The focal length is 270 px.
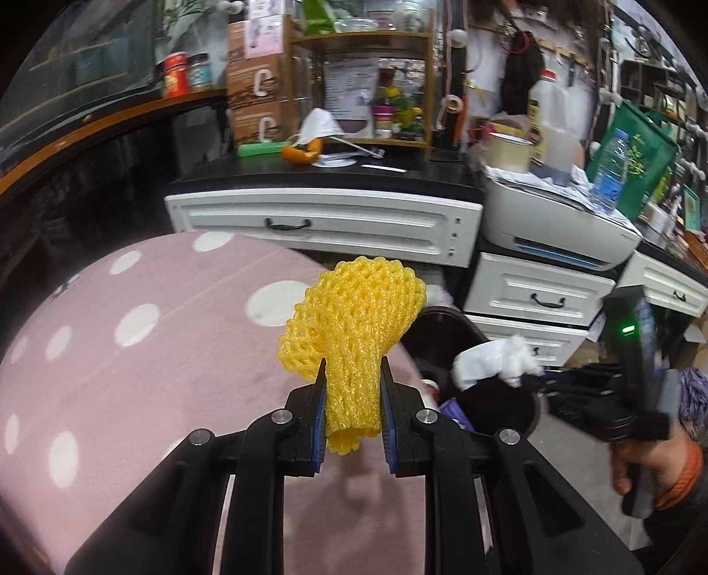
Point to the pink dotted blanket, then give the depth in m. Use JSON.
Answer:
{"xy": [133, 376], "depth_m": 0.195}

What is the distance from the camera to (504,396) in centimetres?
41.0

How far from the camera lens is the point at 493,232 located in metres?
0.494

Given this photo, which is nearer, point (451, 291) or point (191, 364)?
point (191, 364)

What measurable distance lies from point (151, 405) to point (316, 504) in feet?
0.539

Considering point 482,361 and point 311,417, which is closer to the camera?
point 311,417

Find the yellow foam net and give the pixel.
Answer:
[350,336]

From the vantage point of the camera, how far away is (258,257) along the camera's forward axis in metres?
0.336

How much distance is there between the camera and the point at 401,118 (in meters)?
0.629

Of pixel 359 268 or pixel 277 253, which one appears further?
pixel 277 253

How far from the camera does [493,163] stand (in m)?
0.453

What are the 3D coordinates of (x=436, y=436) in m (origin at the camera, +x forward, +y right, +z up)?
(0.067, 0.023, -0.039)

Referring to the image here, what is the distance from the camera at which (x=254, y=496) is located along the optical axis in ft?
0.151

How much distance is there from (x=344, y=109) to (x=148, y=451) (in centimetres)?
74.4

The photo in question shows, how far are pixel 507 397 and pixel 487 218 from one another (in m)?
0.344

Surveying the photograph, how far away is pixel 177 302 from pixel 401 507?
0.308m

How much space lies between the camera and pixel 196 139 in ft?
2.914

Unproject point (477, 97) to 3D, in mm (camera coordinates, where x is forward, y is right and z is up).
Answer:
(552, 342, 560)

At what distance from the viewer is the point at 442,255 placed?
1.793 ft
